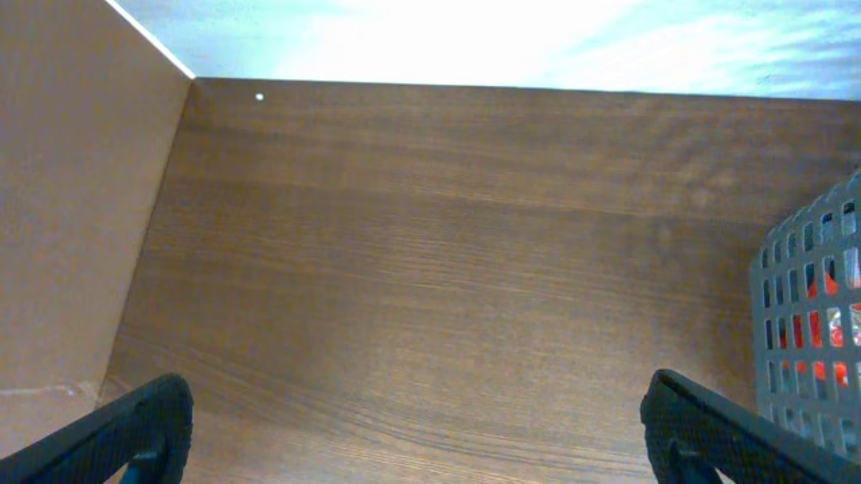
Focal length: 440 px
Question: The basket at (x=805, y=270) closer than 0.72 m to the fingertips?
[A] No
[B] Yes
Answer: B

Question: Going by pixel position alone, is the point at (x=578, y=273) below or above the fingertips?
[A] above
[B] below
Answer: A

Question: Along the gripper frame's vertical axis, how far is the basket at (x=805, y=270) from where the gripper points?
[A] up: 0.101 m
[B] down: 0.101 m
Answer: B

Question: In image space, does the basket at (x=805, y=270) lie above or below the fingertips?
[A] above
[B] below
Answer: A

